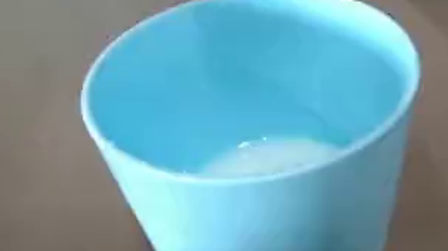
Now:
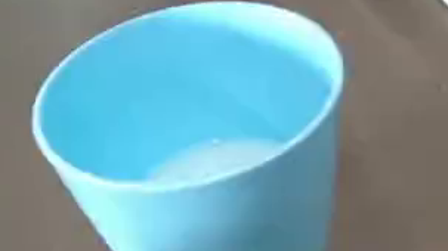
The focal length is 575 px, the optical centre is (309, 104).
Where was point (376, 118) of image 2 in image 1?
[423, 115]
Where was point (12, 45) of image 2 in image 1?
[40, 37]
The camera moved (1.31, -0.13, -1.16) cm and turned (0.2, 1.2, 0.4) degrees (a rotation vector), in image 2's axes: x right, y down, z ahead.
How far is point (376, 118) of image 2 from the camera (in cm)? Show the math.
Same point in image 1: (423, 115)
Lens distortion: small
With the camera's turn undone = (423, 115) rotated by (-0.2, -1.2, -0.4) degrees = (411, 116)
Disparity in x = 411 − 376 = 35 px
Pixels from centre = 411 − 309 = 102 px
Depth = (focal length × move right − pixels from centre × move ahead) ÷ disparity = (575 × 1.31 − 102 × (-1.16)) ÷ 35 = (753.25 − (-118.32)) ÷ 35 = 871.57 ÷ 35 = 24.9 cm
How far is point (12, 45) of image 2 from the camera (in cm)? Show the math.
Same point in image 1: (40, 37)
Lens distortion: small
With the camera's turn undone = (40, 37) rotated by (-0.2, -1.2, -0.4) degrees = (25, 40)
Disparity in x = 25 − 12 = 13 px
Pixels from centre = 25 − 309 = -284 px
Depth = (focal length × move right − pixels from centre × move ahead) ÷ disparity = (575 × 1.31 − (-284) × (-1.16)) ÷ 13 = (753.25 − 329.44) ÷ 13 = 423.81 ÷ 13 = 32.6 cm
